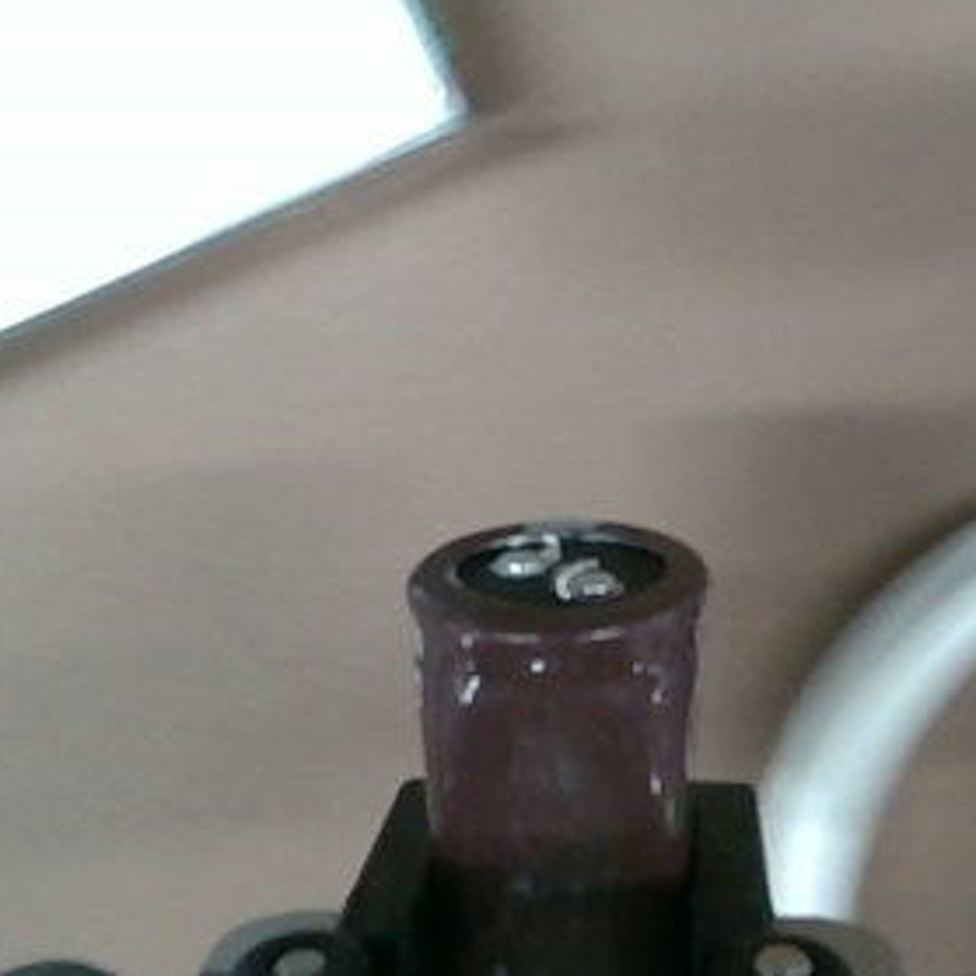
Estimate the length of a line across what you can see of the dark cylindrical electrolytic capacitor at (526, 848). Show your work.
Real span ~ 2.5 cm
Endpoints: (435, 848), (687, 848)
Span in pixels = 687 - 435 = 252 px
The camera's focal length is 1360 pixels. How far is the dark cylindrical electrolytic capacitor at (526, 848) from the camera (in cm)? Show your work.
Distance = focal length * real span / span in pixels = 1360 * 2.5 / 252 = 13.5 cm
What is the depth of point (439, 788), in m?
0.133
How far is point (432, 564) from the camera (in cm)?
13.6
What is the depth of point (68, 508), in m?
0.234
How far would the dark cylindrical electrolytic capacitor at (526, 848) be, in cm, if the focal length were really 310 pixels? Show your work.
Distance = focal length * real span / span in pixels = 310 * 2.5 / 252 = 3.1 cm
